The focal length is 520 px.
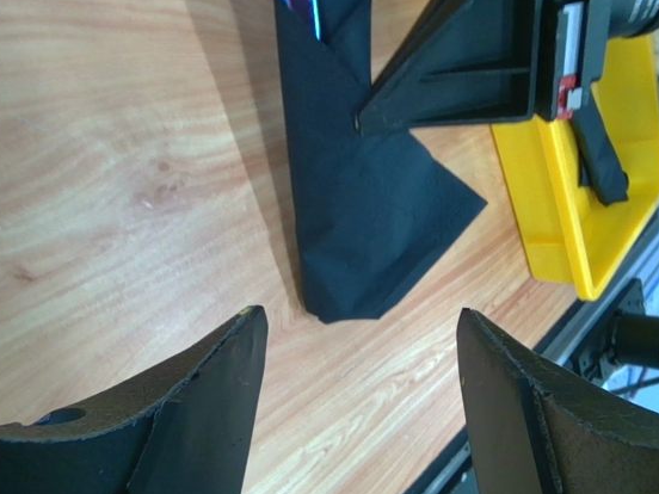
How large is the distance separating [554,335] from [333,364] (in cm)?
30.8

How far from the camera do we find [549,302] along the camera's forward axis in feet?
1.70

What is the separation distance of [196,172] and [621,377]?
0.59 m

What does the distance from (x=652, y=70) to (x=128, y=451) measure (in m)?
0.62

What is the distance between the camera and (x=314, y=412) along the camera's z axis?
12.74 inches

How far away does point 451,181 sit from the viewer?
0.26 meters

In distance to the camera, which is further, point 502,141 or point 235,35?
point 502,141

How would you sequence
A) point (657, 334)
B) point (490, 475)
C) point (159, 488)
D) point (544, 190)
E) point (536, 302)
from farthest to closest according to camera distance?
point (657, 334) → point (536, 302) → point (544, 190) → point (490, 475) → point (159, 488)

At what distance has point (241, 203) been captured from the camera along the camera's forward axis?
0.944 feet

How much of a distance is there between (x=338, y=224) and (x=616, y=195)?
0.42 metres

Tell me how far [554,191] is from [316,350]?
0.779 feet

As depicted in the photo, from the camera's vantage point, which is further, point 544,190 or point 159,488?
point 544,190

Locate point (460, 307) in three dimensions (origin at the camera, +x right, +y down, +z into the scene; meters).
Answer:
(0.108, 0.050, 0.417)

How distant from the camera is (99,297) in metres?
0.24

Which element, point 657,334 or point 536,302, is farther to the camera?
point 657,334

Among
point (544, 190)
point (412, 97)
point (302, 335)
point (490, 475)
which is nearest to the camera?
point (490, 475)

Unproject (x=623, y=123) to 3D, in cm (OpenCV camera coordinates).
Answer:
(33.5, -14.1, 56.4)

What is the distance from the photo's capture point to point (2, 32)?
217mm

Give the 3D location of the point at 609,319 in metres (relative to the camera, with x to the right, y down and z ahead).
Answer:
(0.336, 0.086, 0.591)

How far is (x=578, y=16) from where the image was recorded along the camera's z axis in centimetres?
20.3

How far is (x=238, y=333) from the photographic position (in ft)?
0.40

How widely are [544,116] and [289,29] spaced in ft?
0.41

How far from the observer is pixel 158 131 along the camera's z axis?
258 millimetres
